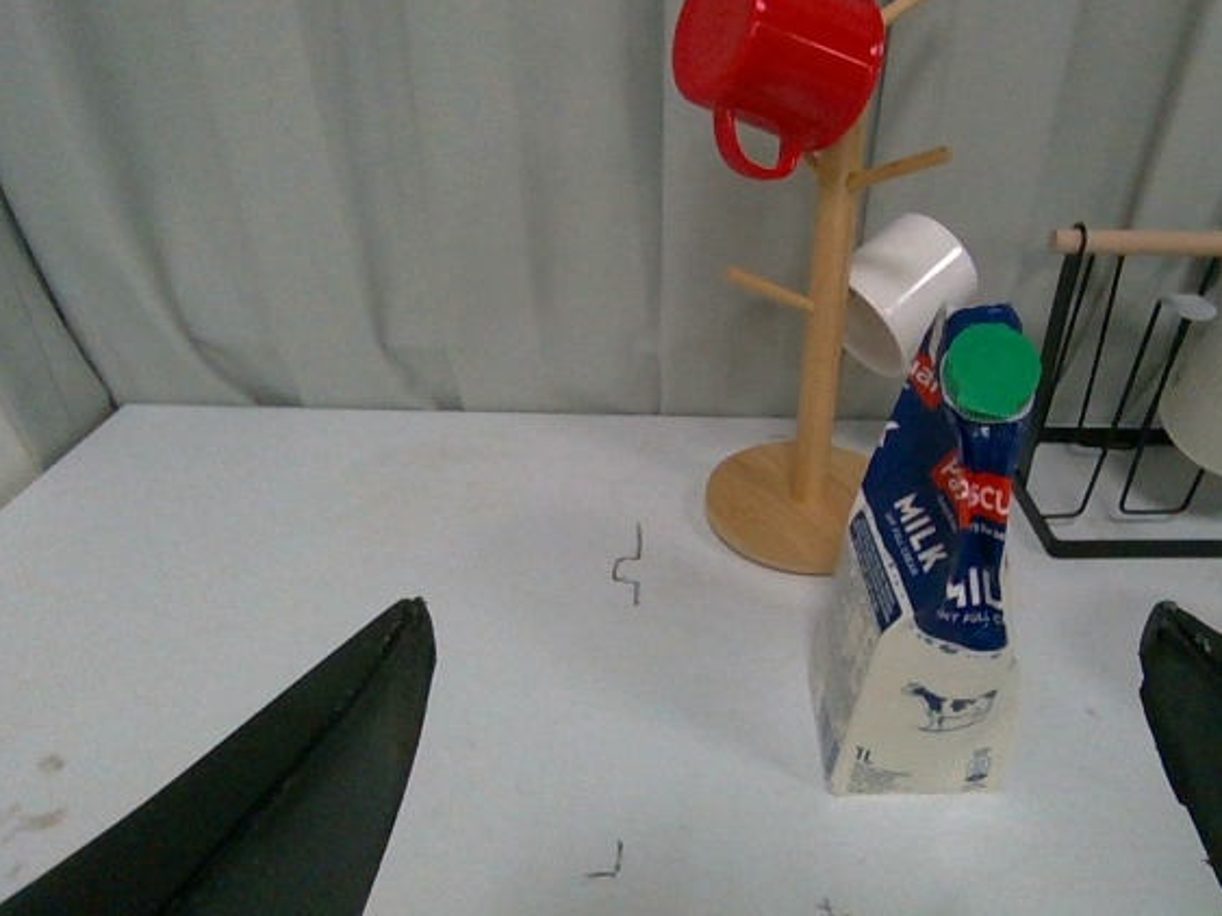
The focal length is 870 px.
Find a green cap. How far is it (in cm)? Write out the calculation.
Location: (993, 363)
Opposite edges: (947, 356), (1036, 386)
Apparent size = sqrt((1036 - 947)**2 + (386 - 356)**2) = 94 px
Physical size ~ 2.9 cm
Depth = focal length * physical size / apparent size = 870 * 2.9 / 94 = 26.8 cm
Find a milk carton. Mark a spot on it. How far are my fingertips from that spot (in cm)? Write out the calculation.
Where the fingertips would meet: at (768, 609), depth ~ 10.2 cm
Milk carton: at (917, 678), depth ~ 31.8 cm
Ahead = object depth - fingertip depth = 31.8 - 10.2 = 21.6 cm
Right of the fingertips ~ 7.4 cm
Down from the fingertips ~ 7.1 cm
Distance = sqrt(ahead**2 + right**2 + down**2) = sqrt(21.6**2 + 7.4**2 + 7.1**2) = 23.9 cm
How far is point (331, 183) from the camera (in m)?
0.519
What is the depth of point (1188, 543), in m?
0.515
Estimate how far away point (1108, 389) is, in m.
0.592
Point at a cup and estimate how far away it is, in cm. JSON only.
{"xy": [775, 48], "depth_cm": 35.3}
